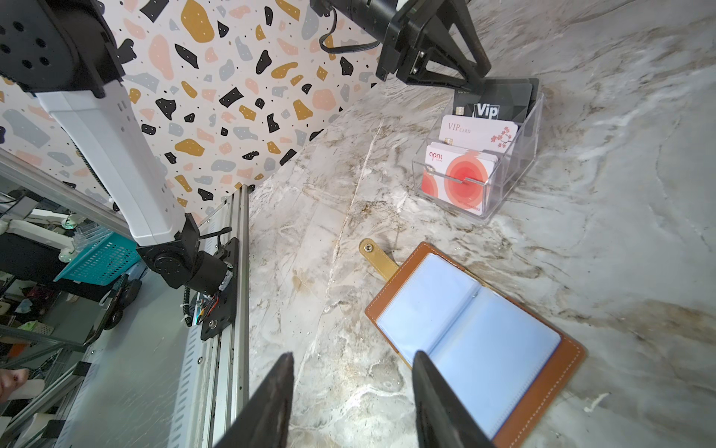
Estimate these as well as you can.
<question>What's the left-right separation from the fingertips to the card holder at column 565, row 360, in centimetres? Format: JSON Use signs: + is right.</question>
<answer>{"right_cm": 15.5}</answer>
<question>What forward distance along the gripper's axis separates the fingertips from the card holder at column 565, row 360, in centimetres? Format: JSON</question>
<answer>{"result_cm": 5.6}</answer>
